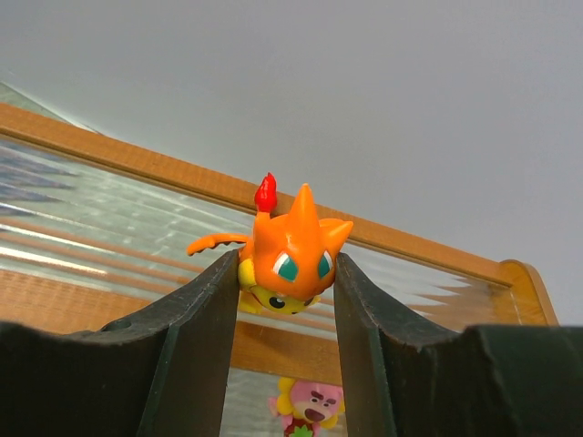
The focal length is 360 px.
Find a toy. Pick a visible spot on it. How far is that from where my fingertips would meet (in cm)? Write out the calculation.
Where the fingertips would meet: at (285, 261), depth ≈ 14.9 cm
Toy: at (308, 407), depth ≈ 24.6 cm
Forward = object depth - fingertip depth = 24.6 - 14.9 = 9.7 cm
Right of the fingertips ≈ 1.2 cm
Down from the fingertips ≈ 11.3 cm
Distance = √(forward² + right² + down²) = √(9.7² + 1.2² + 11.3²) = 14.9 cm
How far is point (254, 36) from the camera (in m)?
0.333
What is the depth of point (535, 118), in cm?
29.3
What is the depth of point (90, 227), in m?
0.165
